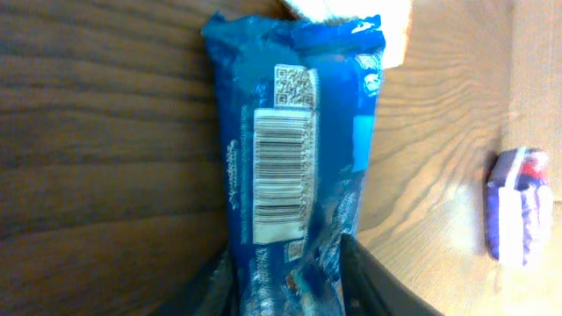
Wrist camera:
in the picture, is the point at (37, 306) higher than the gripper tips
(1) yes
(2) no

(2)

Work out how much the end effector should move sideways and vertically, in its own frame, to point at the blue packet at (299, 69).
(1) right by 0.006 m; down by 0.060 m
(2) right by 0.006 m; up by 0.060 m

(2)

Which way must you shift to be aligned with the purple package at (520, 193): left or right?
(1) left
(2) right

(2)

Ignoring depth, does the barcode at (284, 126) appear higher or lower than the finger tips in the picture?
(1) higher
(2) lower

(1)

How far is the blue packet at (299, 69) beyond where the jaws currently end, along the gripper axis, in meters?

0.008 m

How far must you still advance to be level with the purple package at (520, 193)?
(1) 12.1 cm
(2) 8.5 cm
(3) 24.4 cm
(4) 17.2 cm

(3)

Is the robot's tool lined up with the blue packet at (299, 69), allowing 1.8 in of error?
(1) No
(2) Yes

(1)

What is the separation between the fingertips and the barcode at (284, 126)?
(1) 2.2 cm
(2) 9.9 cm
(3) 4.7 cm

(3)

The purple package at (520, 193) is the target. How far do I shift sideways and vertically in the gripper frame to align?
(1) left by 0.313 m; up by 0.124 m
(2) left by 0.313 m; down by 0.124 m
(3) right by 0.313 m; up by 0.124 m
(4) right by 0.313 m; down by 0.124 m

(4)

